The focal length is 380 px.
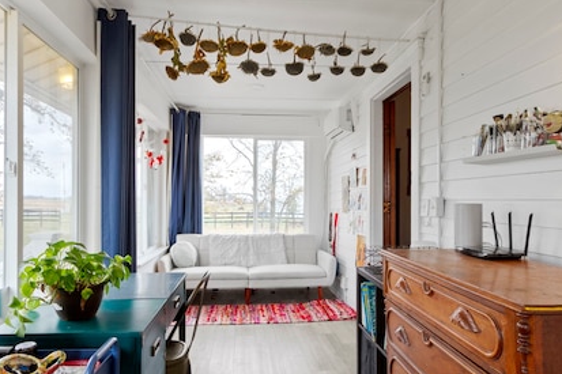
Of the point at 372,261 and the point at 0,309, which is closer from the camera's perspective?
the point at 0,309

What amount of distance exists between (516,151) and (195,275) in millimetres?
3749

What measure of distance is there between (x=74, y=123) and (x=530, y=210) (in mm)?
2706

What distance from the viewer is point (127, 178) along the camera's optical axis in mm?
2779

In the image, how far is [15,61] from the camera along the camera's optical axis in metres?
1.87

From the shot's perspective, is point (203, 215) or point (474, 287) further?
point (203, 215)

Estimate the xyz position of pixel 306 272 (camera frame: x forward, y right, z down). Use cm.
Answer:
(478, 33, 108)

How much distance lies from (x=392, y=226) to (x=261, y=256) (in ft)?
6.54

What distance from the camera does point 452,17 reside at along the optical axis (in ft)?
7.89

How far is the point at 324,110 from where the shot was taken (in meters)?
5.74

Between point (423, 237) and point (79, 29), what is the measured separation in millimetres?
2612

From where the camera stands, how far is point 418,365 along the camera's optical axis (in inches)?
58.8

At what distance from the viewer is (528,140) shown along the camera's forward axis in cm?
164

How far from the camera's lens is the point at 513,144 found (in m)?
1.73

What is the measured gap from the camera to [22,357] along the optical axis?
1.13 m

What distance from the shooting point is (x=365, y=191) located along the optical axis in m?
4.04

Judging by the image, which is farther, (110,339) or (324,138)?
(324,138)

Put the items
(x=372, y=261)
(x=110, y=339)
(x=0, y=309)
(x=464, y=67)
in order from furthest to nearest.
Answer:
1. (x=372, y=261)
2. (x=464, y=67)
3. (x=0, y=309)
4. (x=110, y=339)

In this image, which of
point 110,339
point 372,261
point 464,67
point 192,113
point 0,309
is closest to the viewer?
point 110,339

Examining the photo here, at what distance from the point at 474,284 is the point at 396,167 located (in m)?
2.97

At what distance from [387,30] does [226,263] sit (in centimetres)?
344

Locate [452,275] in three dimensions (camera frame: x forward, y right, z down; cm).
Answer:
(126, 57, 29)

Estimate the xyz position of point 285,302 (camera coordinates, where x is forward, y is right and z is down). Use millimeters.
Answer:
(4759, 53, 1453)
